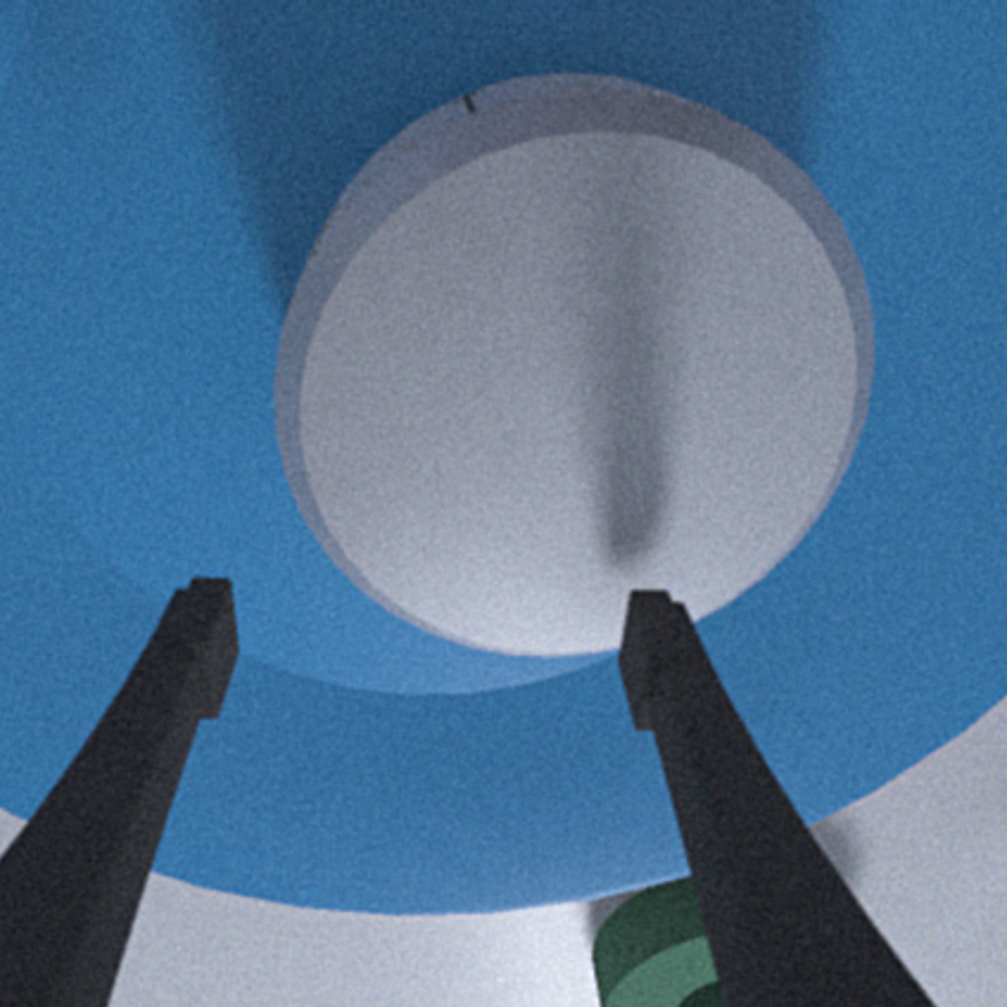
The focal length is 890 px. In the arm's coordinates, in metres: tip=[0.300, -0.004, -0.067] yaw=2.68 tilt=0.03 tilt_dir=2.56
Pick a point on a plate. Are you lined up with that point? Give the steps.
Plate: at (105, 300)
Spot straight below the gripper: (429, 598)
Error right in the image ≈ -0.054 m
Error up in the image ≈ 0.035 m
Image right, in the arm's axes = (cos(yaw), sin(yaw)) = (cos(2.68), sin(2.68)) = (-0.895, 0.445)
Image up, in the arm's axes = (-sin(yaw), cos(yaw)) = (-0.445, -0.895)
Move = error right × image right + error up × image up = -0.054 × (-0.895, 0.445) + 0.035 × (-0.445, -0.895) = (0.033, -0.055) m
Target = tip + move = (0.300, -0.004) + (0.033, -0.055) = (0.333, -0.059) m
Distance to move = √(0.033² + (-0.055)²) = 0.064 m
Lined up (within 0.02 m)? 0.064 ≥ 0.02, so no
